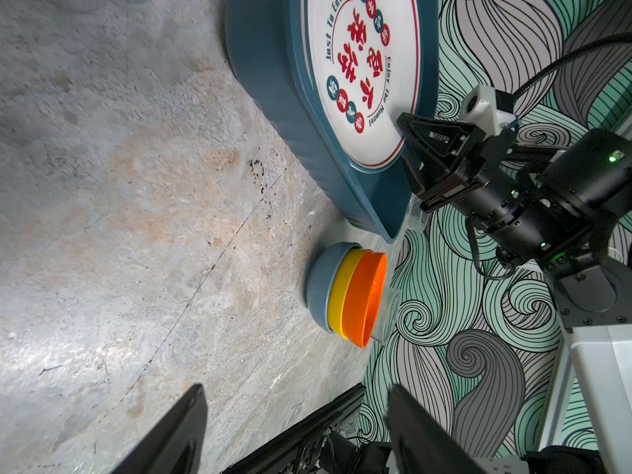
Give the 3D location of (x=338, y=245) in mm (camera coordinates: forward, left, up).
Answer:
(344, -27, -11)

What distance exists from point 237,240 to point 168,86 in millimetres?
115

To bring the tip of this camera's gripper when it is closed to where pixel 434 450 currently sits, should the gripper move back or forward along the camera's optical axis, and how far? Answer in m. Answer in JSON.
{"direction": "back", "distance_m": 0.027}

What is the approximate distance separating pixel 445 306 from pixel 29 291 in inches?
33.54

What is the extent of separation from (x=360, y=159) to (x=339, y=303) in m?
0.15

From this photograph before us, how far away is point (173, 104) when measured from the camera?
0.517 ft

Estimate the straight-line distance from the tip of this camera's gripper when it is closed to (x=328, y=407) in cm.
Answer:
56.9

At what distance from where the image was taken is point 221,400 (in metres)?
0.25

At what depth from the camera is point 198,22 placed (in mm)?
161

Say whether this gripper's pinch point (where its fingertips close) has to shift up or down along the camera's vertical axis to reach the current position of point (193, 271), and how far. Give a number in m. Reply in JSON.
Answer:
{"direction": "up", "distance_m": 0.029}

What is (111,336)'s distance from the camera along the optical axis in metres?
0.15

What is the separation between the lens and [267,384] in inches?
12.51

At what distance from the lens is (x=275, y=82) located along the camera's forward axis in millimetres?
156

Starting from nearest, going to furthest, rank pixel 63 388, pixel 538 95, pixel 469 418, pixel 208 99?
pixel 63 388, pixel 208 99, pixel 538 95, pixel 469 418

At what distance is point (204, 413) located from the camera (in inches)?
3.46

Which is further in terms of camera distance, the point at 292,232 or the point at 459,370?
the point at 459,370

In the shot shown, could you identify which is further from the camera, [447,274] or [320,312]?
[447,274]

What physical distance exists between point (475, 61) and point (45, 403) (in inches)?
31.75

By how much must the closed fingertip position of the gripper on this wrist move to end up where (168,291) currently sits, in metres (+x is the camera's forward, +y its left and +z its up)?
(0.086, 0.096, 0.017)

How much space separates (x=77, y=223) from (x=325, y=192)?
0.777 ft

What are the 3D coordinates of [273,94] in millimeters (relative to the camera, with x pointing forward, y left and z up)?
(169, 27, 84)

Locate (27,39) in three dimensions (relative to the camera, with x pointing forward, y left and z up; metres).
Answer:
(0.102, 0.118, 0.075)

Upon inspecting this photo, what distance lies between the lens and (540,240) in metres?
0.29

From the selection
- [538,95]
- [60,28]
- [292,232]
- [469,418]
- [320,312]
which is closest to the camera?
[60,28]

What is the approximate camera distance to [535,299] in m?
0.71

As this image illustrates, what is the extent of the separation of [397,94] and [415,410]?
0.33 meters

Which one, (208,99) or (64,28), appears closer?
(64,28)
